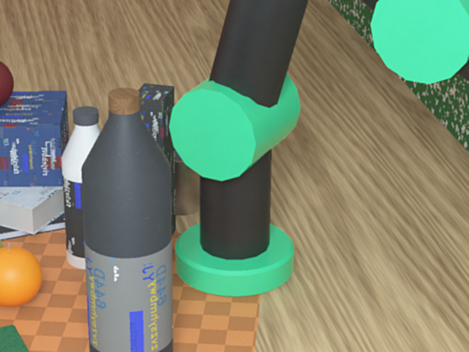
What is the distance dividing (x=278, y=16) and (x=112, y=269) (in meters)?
0.322

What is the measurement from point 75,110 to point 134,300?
1.005 ft

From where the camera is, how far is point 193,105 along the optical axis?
1454 millimetres

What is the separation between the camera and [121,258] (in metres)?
1.293

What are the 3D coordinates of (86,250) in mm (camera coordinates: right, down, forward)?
(-148, 74, 1321)

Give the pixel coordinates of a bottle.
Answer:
[127, 234]

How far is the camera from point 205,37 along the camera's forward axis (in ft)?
7.655

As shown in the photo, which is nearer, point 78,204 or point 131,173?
point 131,173

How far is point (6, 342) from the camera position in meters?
1.388

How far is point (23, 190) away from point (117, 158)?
44.1 centimetres

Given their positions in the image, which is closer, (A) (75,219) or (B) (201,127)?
(B) (201,127)

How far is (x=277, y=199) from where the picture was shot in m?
1.761

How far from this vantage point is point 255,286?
1524 millimetres

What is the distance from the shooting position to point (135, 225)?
127.9cm

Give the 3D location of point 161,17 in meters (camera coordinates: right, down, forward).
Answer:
(-0.134, -0.292, 2.432)

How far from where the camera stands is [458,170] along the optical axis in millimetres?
1847

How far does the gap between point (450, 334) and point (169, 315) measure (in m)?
0.325

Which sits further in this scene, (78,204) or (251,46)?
(78,204)
